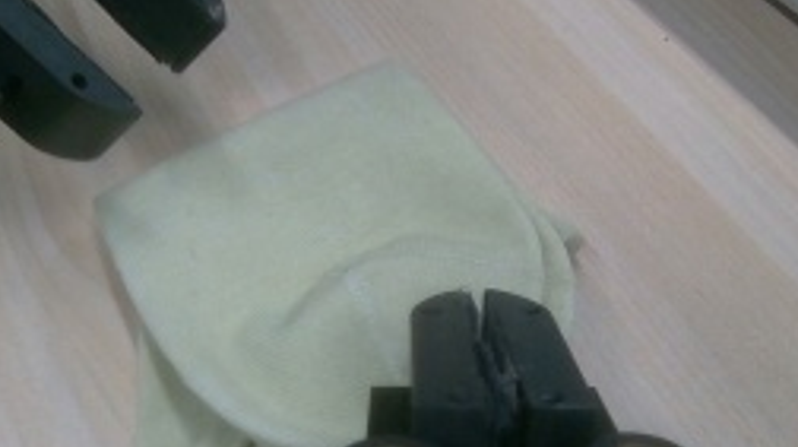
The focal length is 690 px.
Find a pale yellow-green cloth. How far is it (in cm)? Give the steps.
Position in the image: (340, 213)
Endpoints: (141, 410), (473, 145)
Size in pixels = √((473 − 141)² + (410 − 145)²) = 425 px
Actual size ≈ 8.8 cm
Distance = focal length × actual size ÷ size in pixels = 690 × 8.8 ÷ 425 = 14.3 cm
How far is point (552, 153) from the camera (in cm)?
17.2
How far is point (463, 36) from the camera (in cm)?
19.2
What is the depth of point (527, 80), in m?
0.184
